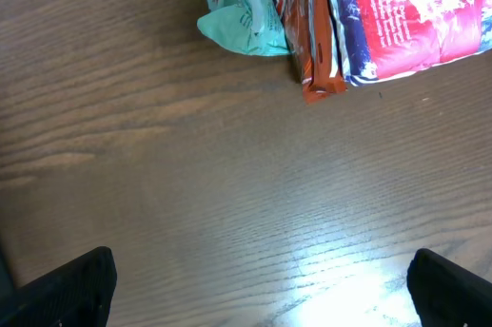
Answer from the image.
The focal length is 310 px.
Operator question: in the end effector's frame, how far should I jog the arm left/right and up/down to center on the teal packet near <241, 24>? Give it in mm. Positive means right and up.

-12, 60

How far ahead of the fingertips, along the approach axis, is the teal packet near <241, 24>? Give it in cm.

17.3

